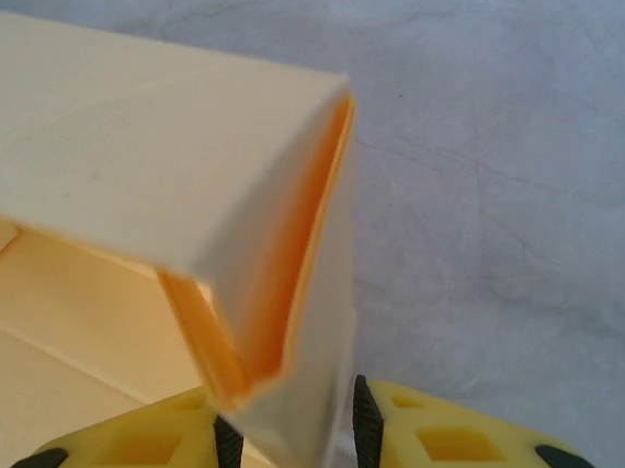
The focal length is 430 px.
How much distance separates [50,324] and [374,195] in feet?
0.446

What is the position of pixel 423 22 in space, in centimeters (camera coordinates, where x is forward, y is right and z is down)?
(17.3, 4.4, -8.4)

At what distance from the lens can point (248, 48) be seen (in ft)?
0.600

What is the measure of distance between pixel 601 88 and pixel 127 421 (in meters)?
0.178

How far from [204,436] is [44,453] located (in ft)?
0.075

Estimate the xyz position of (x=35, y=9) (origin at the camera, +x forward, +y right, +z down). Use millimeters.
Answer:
(209, -139, -113)

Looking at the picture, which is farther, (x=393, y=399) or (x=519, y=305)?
(x=519, y=305)

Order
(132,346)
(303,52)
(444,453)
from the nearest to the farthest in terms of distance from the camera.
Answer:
1. (444,453)
2. (132,346)
3. (303,52)

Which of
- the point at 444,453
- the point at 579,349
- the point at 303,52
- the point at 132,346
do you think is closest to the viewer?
the point at 444,453

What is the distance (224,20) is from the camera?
18.9 centimetres

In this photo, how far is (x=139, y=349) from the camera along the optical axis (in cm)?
15.7

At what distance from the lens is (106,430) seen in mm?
66

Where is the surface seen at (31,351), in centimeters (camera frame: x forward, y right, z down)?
(16.3, -11.1, 4.6)

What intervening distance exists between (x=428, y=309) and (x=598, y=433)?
5.9 centimetres

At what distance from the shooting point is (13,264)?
17.4cm

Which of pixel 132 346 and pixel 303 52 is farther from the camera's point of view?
pixel 303 52

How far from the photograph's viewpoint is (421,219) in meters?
0.153

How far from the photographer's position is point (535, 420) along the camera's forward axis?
132 mm

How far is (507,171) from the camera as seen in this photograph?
0.501ft

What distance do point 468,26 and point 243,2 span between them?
96mm

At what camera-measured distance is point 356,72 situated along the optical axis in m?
0.172

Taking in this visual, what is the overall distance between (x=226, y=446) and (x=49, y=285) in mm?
134
